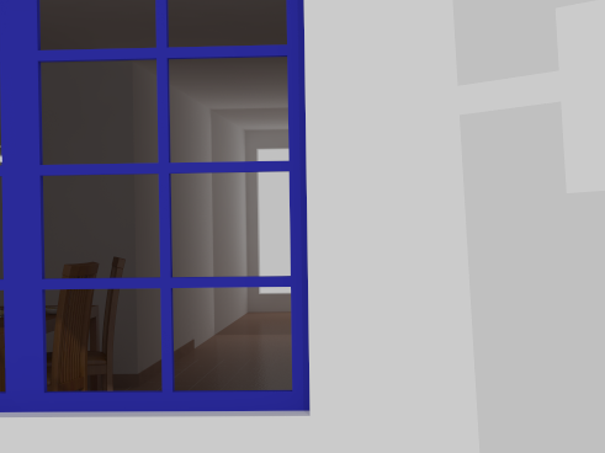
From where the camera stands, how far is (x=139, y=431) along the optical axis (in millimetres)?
3137

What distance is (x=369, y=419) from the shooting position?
121 inches

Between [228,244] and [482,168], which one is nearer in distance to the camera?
[482,168]

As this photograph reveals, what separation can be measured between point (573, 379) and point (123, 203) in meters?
5.82

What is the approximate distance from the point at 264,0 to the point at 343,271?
337 cm

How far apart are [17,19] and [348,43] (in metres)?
0.98

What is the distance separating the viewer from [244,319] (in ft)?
45.8

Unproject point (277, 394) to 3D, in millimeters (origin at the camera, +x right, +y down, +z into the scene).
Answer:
(-72, 491, 3191)

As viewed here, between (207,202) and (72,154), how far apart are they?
3453 millimetres

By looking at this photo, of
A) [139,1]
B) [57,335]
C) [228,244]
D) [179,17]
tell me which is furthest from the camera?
[228,244]

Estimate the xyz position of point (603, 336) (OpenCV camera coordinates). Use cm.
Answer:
(84, 31, 303)

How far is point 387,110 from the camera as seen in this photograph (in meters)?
3.08

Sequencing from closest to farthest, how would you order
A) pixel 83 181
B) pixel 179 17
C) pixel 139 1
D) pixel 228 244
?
1. pixel 139 1
2. pixel 179 17
3. pixel 83 181
4. pixel 228 244

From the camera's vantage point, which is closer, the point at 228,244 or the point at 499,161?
the point at 499,161

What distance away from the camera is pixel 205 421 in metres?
3.12

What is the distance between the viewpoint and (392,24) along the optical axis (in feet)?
10.1

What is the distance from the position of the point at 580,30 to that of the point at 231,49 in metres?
1.00

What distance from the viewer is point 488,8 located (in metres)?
3.05

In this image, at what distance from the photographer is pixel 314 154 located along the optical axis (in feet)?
10.1

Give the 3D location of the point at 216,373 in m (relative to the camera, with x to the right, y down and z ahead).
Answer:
(-0.71, 1.22, 9.05)

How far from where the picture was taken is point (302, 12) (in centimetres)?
317

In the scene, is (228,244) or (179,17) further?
(228,244)

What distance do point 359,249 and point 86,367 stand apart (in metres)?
3.12
